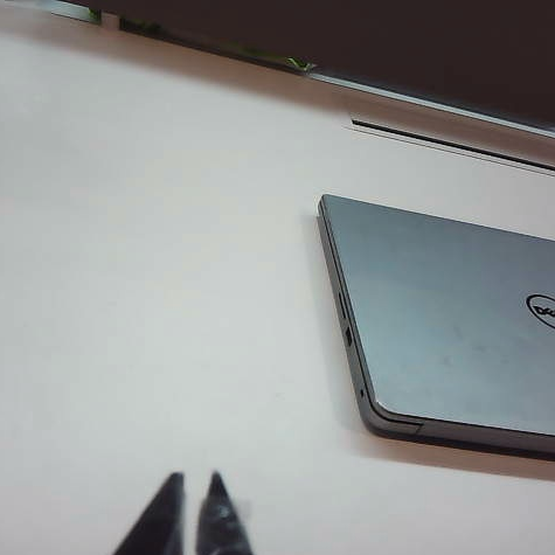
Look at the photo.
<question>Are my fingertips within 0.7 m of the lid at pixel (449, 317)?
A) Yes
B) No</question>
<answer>A</answer>
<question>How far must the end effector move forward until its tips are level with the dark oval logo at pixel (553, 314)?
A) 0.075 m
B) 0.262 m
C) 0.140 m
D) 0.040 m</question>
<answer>B</answer>
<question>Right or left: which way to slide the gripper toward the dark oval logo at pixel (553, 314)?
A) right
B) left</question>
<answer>A</answer>
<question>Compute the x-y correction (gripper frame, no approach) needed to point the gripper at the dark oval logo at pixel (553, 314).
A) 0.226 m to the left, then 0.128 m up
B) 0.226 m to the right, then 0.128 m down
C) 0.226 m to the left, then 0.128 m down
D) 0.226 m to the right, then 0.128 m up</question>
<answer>B</answer>
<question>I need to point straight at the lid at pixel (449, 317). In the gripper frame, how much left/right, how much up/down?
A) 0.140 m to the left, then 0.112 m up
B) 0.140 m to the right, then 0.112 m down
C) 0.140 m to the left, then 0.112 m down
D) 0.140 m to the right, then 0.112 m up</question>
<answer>B</answer>
